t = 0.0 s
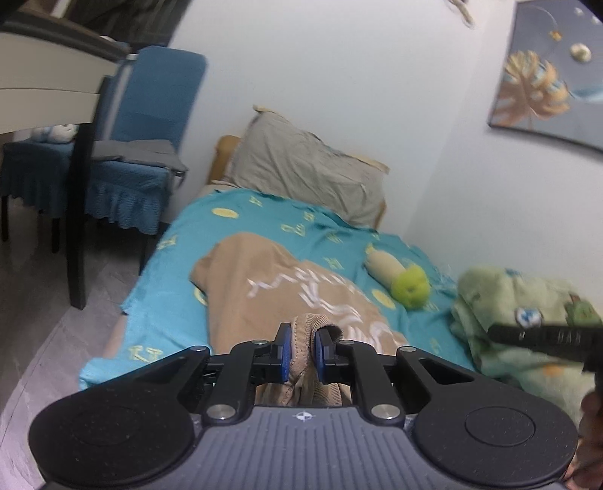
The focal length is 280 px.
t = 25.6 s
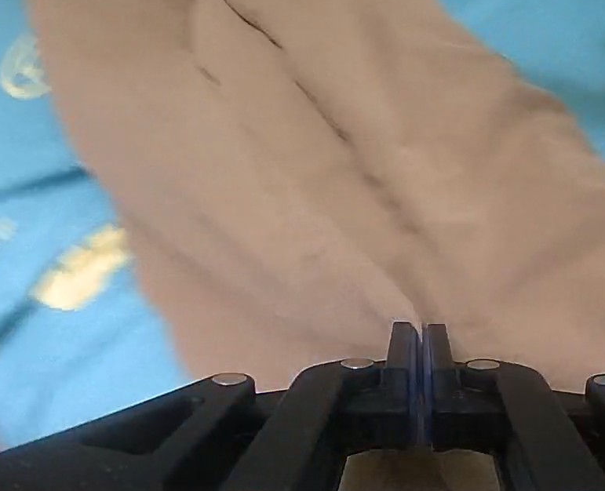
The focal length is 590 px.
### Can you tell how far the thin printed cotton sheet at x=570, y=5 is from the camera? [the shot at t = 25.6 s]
Maybe 34.8 centimetres.

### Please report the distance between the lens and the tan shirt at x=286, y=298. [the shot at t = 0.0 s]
Depth: 34.7 centimetres.

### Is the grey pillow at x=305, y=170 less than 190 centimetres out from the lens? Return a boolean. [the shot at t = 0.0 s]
True

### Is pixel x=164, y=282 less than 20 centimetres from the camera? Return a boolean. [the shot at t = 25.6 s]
False

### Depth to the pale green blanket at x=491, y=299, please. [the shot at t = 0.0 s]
Somewhere near 50.7 centimetres.

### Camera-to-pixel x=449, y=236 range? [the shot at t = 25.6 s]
The depth is 25.5 centimetres.

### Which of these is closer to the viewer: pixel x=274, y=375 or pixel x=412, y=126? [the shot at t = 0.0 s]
Pretty sure it's pixel x=274, y=375.

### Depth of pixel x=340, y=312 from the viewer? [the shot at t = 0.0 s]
It's roughly 32.0 centimetres from the lens.

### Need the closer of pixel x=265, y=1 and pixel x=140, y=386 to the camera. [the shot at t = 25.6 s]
That would be pixel x=140, y=386.

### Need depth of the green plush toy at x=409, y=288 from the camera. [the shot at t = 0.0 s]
Maybe 66.1 centimetres.

